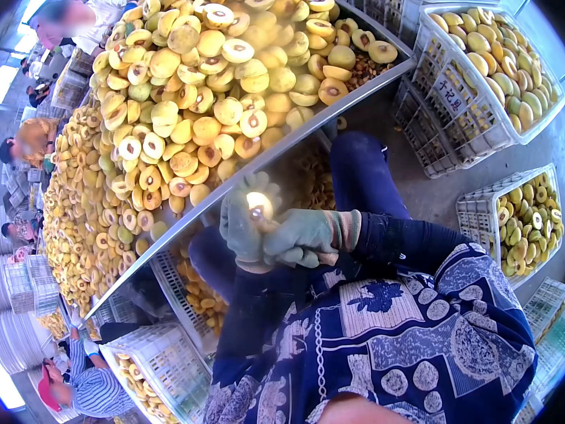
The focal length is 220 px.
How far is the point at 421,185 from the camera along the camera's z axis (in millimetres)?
726

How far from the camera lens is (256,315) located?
31.0 centimetres

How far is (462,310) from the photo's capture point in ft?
0.489

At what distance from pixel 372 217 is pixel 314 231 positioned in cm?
8.5

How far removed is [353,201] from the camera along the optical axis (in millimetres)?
402

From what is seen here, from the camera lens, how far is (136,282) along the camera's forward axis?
35.93 inches

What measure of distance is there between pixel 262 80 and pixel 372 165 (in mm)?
269

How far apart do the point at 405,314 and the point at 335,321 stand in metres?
0.090

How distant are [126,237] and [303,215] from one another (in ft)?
1.980

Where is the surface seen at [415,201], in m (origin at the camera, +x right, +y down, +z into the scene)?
(0.525, -0.041, 0.736)

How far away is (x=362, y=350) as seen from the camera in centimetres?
18.5

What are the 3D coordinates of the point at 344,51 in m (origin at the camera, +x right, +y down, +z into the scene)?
(0.139, -0.347, 0.361)

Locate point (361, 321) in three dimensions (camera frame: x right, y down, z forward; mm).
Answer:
(95, 131, 223)

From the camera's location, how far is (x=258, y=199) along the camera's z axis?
1.074 ft

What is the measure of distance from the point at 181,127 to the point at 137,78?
0.162 metres

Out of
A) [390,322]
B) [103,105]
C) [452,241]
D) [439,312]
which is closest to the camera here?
[439,312]

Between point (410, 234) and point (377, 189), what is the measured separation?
0.130m

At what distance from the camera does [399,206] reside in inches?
15.20

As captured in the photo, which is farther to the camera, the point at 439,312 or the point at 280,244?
the point at 280,244

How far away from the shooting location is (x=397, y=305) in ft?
0.707

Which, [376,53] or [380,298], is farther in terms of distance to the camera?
[376,53]

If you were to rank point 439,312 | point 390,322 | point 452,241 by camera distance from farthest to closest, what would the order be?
point 452,241, point 390,322, point 439,312

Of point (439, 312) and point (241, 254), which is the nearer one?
point (439, 312)
